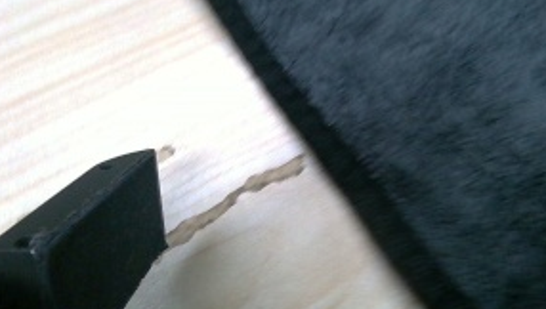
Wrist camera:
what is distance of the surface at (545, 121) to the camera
3.8in.
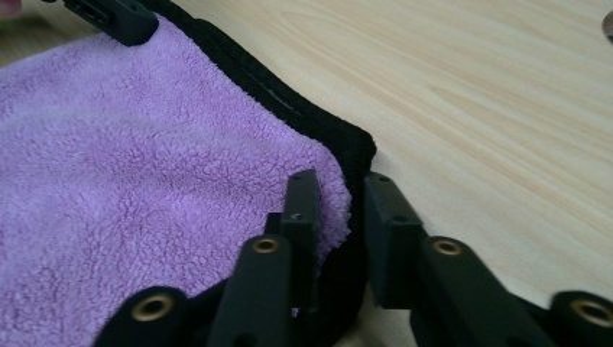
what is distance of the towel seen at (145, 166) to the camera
4.2in.
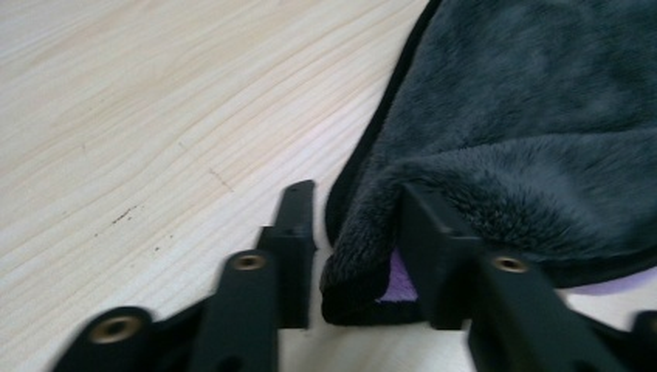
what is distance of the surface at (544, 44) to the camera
8.1in.
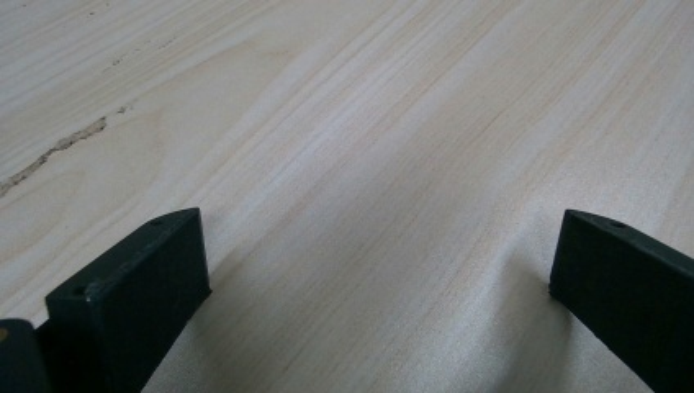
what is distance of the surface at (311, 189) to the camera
4.4in.
